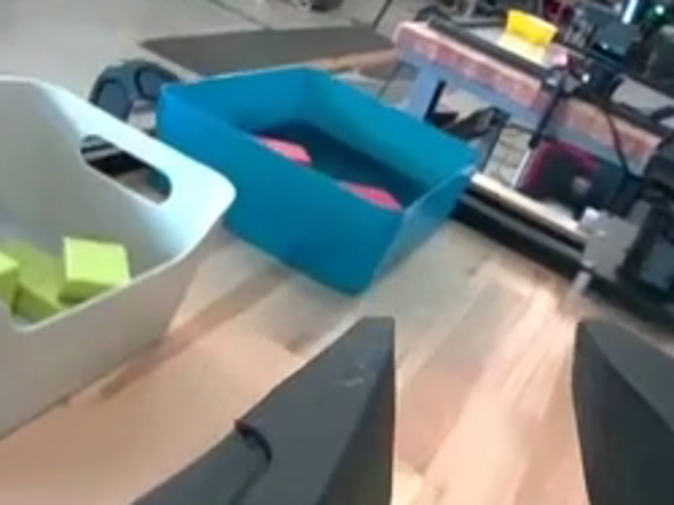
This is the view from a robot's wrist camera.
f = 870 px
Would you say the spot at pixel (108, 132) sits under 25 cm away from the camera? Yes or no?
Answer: no
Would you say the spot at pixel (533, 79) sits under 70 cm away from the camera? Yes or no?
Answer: no
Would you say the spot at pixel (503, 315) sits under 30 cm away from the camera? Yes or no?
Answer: no
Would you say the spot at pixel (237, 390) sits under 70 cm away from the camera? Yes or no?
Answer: yes
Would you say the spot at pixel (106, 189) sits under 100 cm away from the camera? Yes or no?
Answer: yes
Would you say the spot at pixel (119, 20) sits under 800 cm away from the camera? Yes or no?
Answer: yes
